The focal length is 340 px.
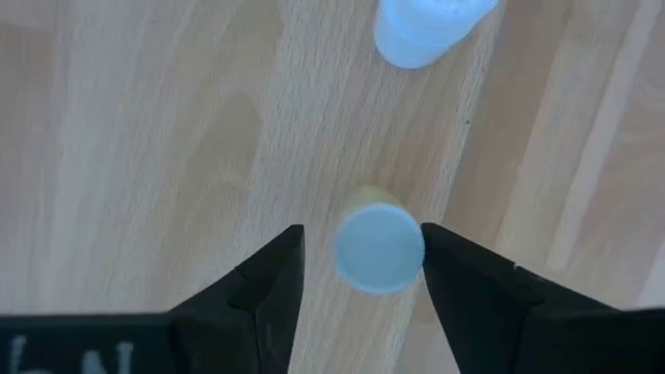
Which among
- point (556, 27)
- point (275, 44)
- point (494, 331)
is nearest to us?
point (494, 331)

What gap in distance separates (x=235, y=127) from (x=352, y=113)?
0.06 meters

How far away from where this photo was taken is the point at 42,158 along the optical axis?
166 millimetres

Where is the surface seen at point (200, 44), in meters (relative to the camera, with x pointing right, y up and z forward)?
(-0.061, 0.065, 0.155)

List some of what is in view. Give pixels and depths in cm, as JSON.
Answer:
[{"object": "white cap", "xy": [379, 247], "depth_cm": 9.8}]

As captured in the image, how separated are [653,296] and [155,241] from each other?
288mm

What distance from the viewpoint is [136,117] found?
161 mm

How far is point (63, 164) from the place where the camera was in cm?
16.6

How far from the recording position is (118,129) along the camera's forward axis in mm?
162

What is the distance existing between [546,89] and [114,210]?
0.793 ft

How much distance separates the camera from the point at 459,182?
7.86 inches

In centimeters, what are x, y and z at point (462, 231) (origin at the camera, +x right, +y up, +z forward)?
(7.9, -2.9, 20.3)

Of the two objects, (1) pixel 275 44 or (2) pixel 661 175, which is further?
(2) pixel 661 175

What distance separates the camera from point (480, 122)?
0.638 ft

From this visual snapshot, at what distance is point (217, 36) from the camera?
154 mm

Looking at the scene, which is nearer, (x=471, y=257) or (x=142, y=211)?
(x=471, y=257)

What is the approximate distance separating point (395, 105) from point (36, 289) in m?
0.21

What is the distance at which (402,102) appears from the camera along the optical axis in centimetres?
15.3
